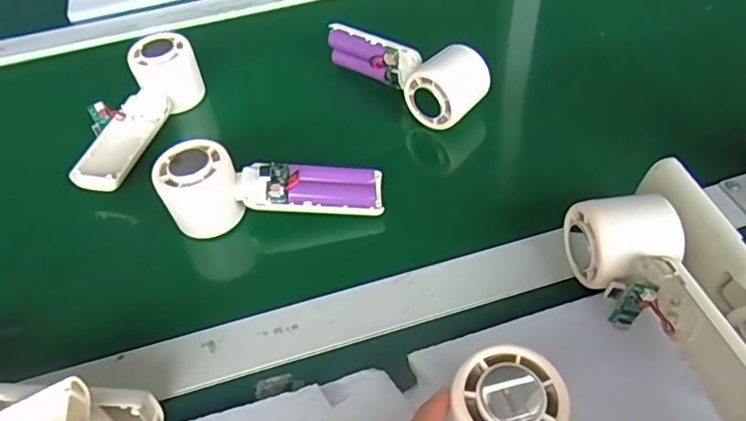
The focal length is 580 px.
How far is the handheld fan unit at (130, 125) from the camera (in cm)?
50.6
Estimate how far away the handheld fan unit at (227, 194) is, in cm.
43.7
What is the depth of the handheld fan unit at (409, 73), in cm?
52.8
